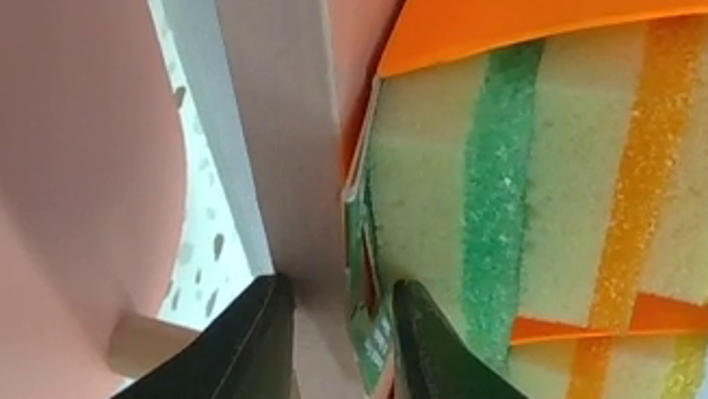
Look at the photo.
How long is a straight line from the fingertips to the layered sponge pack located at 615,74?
62mm.
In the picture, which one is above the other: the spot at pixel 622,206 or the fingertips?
The spot at pixel 622,206.
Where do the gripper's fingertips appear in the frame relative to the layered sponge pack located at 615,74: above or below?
Below.
